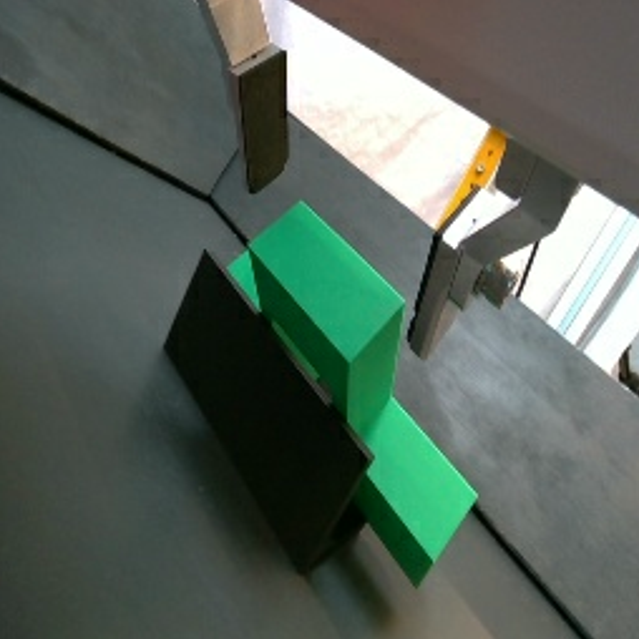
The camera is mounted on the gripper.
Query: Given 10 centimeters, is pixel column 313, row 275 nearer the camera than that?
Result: Nope
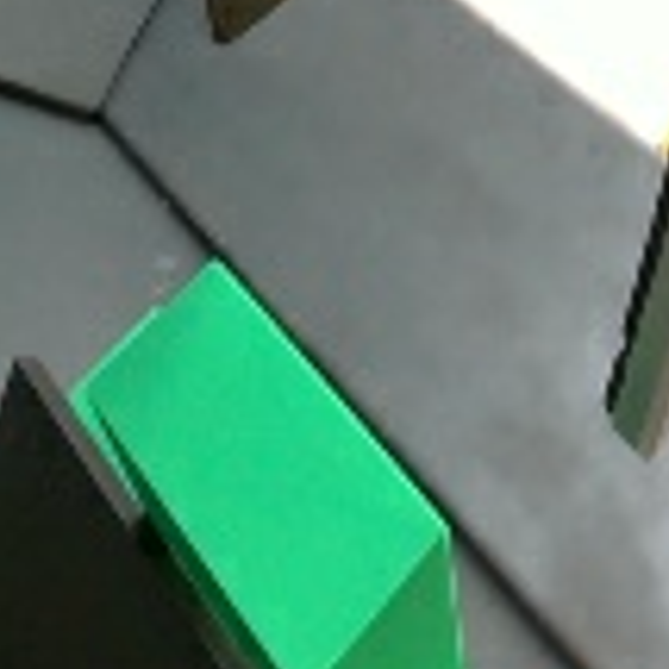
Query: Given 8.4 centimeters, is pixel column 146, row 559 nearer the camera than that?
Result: Nope
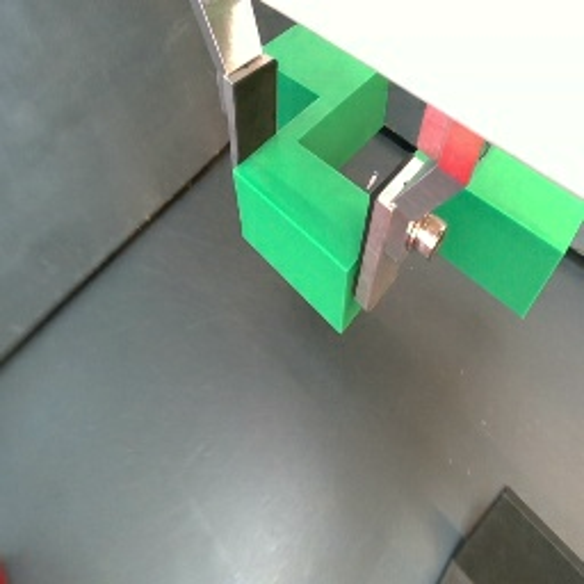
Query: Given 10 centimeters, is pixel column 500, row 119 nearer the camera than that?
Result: Yep
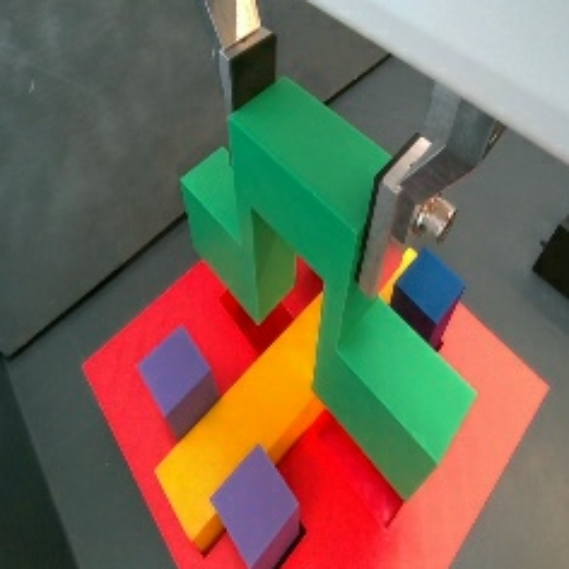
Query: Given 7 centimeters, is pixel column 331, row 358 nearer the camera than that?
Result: Nope
